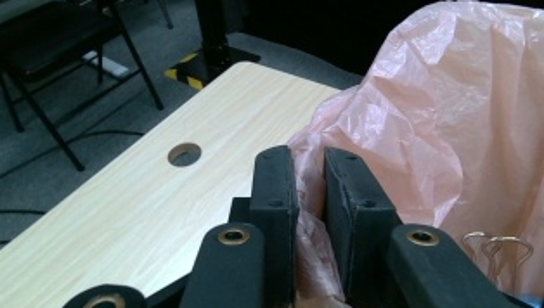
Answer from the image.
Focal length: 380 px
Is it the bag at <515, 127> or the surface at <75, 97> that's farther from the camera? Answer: The surface at <75, 97>
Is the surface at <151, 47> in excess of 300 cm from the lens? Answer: No
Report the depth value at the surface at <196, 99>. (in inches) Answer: 25.4 in
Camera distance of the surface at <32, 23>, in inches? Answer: 54.2 in
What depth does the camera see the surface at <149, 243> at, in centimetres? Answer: 44.7 cm
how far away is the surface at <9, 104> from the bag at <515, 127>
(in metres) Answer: 1.696 m
